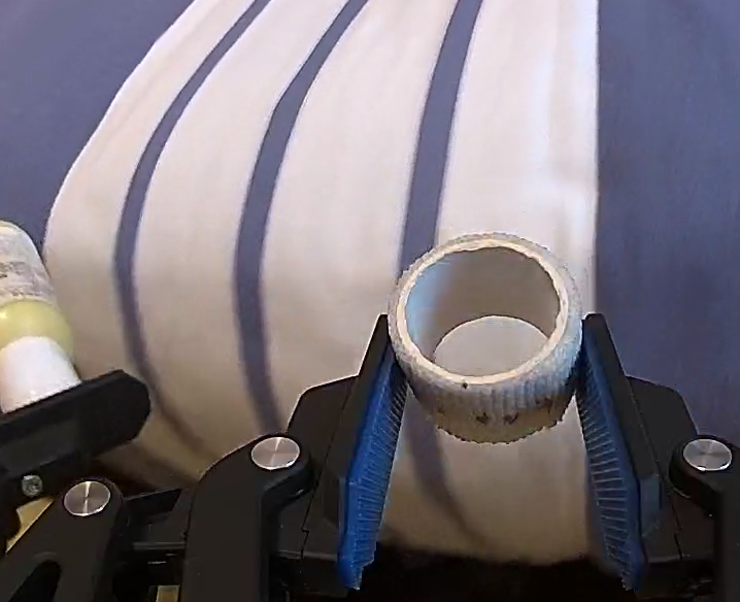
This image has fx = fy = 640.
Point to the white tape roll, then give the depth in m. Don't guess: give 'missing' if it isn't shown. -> (486,349), 0.13 metres
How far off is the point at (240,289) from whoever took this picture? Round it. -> around 0.19 metres
